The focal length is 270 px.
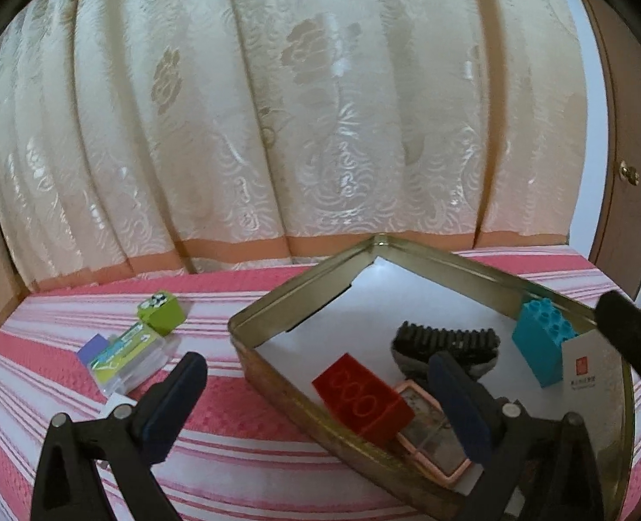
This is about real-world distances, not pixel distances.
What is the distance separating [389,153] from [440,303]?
174mm

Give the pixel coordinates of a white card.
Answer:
[585, 364]

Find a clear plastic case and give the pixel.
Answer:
(128, 359)

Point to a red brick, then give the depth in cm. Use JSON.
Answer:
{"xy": [361, 398], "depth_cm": 12.4}

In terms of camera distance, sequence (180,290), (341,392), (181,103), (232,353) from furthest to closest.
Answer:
(180,290) → (181,103) → (232,353) → (341,392)

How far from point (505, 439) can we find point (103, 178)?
0.41 metres

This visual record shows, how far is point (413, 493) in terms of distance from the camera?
0.08 m

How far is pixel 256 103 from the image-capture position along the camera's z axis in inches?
10.57

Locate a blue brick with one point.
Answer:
(541, 342)

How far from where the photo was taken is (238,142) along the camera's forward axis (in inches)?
10.26

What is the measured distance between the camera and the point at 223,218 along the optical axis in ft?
1.03

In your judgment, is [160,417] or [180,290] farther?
[180,290]

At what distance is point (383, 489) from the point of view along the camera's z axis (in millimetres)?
106

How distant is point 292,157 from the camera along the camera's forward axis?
0.29 m

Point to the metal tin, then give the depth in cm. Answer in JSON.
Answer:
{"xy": [254, 324], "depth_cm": 19.4}

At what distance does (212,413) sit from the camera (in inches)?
6.28

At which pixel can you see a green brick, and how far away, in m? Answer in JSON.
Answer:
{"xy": [163, 311], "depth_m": 0.231}

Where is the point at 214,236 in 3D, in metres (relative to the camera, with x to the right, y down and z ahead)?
(-0.141, -0.033, 0.333)

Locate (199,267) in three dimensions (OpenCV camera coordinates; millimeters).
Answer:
(-180, 9, 368)

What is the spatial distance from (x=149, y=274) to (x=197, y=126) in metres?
0.22

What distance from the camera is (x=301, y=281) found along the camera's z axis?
22.6cm

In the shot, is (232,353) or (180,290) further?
(180,290)

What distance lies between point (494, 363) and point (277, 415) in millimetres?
148
